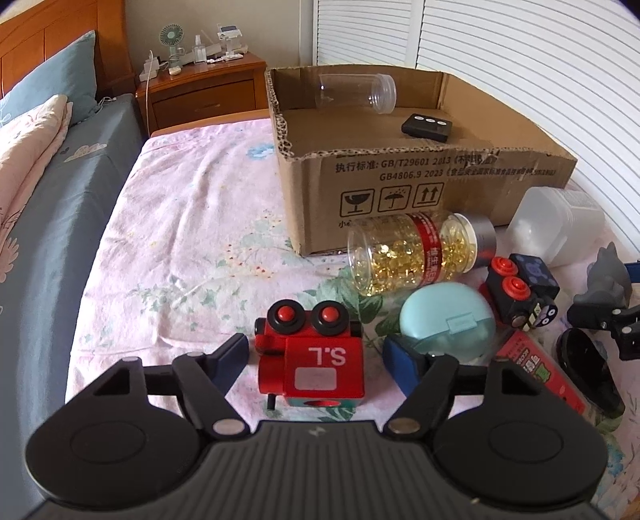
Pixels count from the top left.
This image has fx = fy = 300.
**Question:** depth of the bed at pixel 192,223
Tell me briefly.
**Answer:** The camera is separated from the bed at pixel 192,223 by 22.2 cm.

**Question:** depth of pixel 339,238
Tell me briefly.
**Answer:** The camera is separated from pixel 339,238 by 18.8 cm.

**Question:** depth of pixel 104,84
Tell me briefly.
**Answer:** The camera is separated from pixel 104,84 by 74.9 cm.

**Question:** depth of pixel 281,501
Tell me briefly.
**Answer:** The camera is separated from pixel 281,501 by 3.9 cm.

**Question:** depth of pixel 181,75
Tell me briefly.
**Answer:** The camera is separated from pixel 181,75 by 79.7 cm.

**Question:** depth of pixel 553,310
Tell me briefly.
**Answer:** The camera is separated from pixel 553,310 by 13.9 cm.

